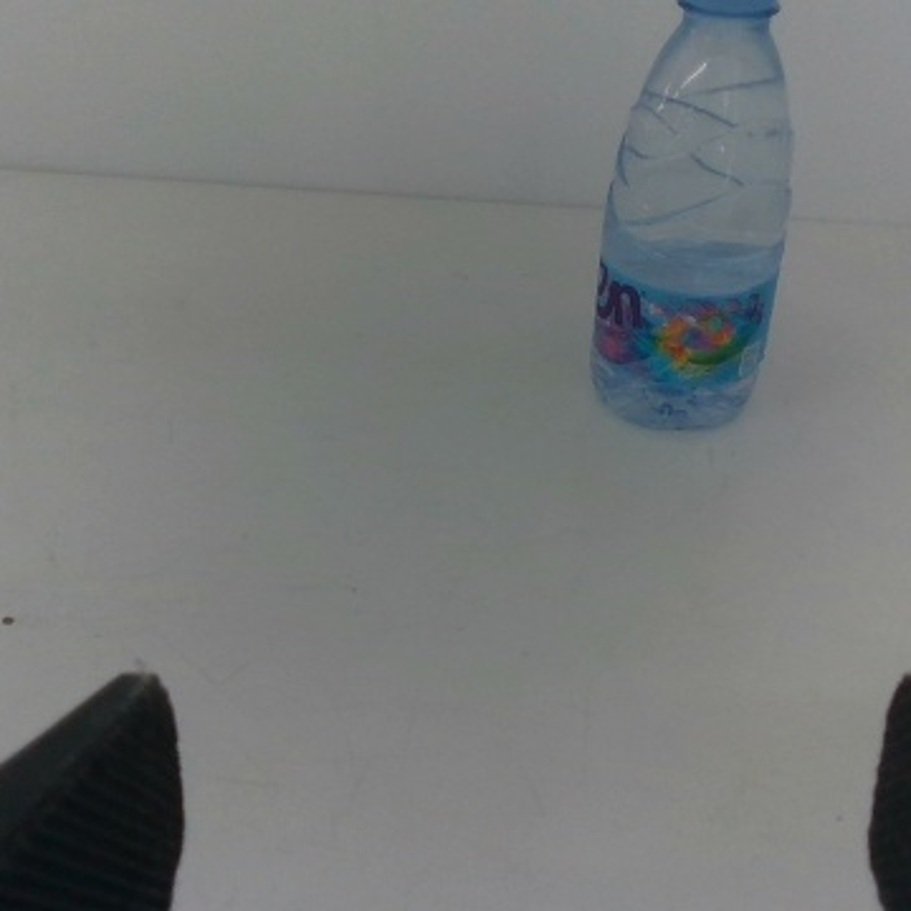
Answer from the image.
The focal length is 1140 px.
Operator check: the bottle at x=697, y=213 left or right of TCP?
Right.

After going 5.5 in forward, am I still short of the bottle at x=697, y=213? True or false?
True.

